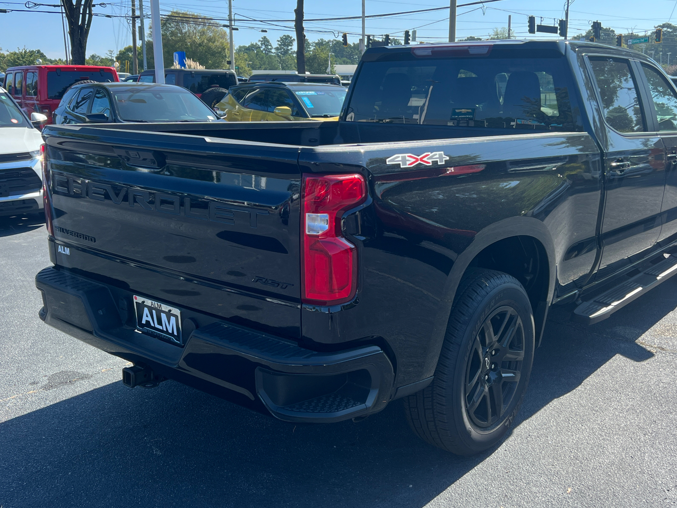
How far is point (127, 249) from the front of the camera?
2.96 metres

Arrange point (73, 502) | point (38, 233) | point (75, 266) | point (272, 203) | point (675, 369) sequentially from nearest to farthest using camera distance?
point (272, 203), point (73, 502), point (75, 266), point (675, 369), point (38, 233)

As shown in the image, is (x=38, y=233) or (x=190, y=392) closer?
(x=190, y=392)

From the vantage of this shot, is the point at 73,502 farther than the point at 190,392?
No

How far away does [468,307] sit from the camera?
2.83 metres

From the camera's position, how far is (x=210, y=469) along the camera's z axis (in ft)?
10.1

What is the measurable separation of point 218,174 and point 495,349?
5.14 ft

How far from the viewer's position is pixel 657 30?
31.3m

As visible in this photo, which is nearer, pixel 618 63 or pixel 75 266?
pixel 75 266

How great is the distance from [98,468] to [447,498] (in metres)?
1.60

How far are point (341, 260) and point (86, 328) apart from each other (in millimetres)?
1498

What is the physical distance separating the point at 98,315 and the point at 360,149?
60.9 inches

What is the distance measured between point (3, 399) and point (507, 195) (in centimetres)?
299

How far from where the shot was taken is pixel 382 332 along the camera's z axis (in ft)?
8.07

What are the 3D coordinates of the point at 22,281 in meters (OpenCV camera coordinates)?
(-2.85, 0.25, 6.08)

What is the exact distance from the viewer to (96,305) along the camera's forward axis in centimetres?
309

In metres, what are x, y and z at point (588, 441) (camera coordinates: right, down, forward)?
(1.25, 0.94, 3.27)

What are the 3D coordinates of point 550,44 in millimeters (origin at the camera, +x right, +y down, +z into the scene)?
(1222, -1203, 3730)

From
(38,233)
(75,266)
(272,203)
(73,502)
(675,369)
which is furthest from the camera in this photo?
(38,233)

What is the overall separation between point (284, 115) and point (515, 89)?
27.8 feet

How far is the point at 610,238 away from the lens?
13.2ft

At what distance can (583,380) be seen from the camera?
3981 mm

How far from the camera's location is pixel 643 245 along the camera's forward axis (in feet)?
14.9
